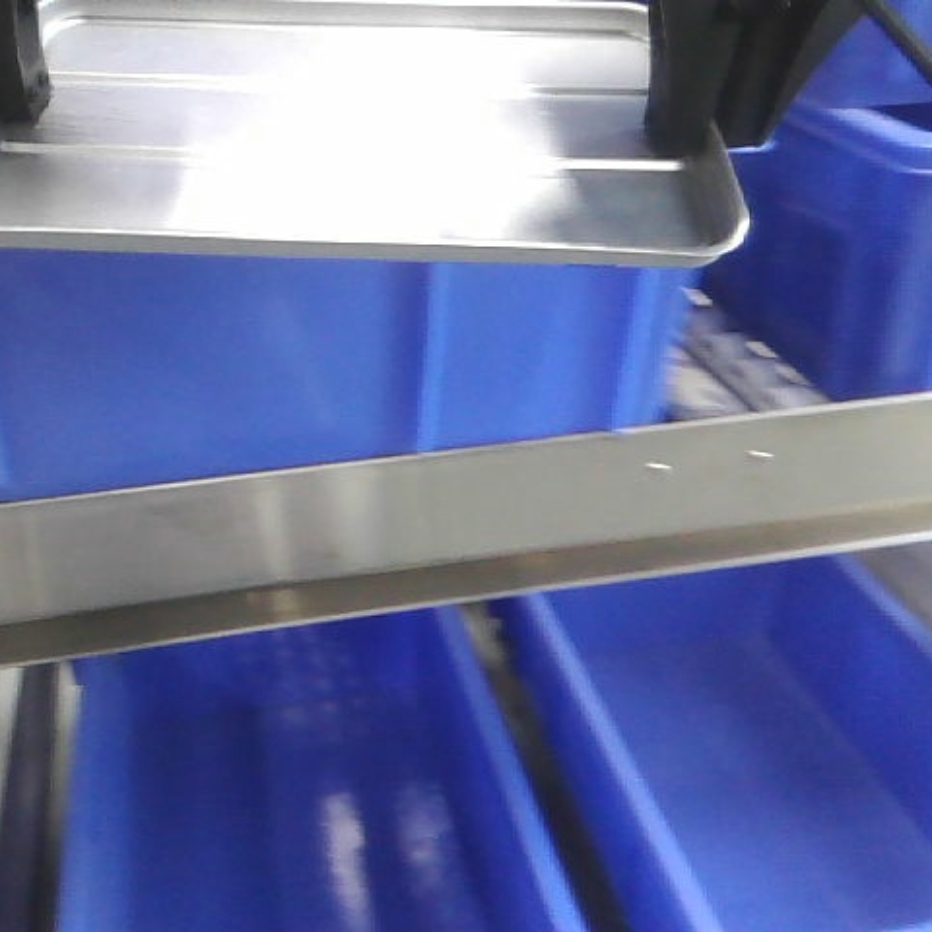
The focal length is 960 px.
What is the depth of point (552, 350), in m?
0.45
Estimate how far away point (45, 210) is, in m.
0.28
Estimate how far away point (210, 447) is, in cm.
43.6
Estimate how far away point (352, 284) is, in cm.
40.8
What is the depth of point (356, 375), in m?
0.43
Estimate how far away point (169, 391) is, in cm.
41.3
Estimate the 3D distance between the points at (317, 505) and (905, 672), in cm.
71.9
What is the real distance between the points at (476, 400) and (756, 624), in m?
0.81
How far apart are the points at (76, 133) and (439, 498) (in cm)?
24.6
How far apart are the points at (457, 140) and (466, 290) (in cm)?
11.6
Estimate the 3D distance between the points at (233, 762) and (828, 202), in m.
0.75
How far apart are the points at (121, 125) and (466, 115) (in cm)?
11.5
